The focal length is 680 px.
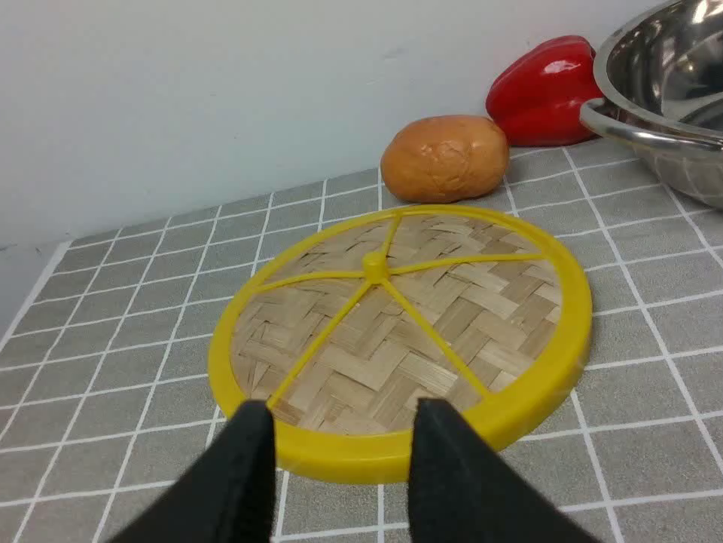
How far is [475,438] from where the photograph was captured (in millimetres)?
101

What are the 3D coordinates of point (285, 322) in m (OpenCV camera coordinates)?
(-0.043, 0.029, 0.380)

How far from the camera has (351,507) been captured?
308mm

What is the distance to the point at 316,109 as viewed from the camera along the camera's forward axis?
53.9 cm

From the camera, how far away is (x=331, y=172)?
0.571m

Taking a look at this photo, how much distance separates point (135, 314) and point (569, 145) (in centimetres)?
33.6

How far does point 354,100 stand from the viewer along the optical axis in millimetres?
536

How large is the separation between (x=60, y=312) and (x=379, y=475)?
303 millimetres

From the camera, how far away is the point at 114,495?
344mm

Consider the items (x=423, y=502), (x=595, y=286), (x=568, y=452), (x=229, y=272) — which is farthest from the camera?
(x=229, y=272)

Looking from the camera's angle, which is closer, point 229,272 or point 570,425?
point 570,425

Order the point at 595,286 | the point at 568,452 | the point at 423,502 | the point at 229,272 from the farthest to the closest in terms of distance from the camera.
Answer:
the point at 229,272, the point at 595,286, the point at 568,452, the point at 423,502

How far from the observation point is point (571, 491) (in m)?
0.291

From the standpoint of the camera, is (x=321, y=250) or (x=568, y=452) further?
(x=321, y=250)

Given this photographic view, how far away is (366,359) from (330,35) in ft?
0.899

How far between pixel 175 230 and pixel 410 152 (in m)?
0.210

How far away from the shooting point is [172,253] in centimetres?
52.5

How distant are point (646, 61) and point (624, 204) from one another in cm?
10.6

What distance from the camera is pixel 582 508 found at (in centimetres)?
28.4

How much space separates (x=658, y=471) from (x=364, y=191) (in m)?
0.305

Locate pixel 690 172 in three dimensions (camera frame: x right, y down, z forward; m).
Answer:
(0.183, -0.055, 0.392)

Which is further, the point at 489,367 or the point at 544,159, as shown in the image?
the point at 544,159

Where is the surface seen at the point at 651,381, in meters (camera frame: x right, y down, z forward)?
(0.136, 0.052, 0.327)
